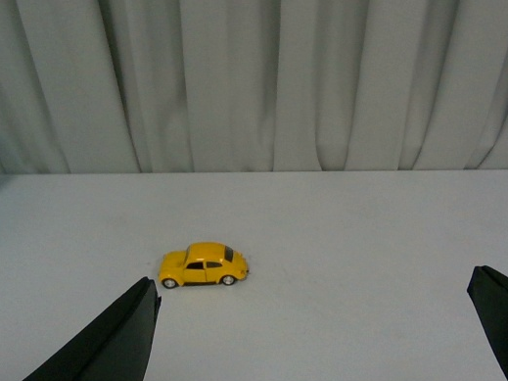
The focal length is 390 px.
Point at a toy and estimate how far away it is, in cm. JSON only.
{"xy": [209, 261], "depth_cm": 43.4}
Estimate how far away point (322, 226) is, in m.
0.563
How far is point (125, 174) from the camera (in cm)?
71.7
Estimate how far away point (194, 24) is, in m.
0.522
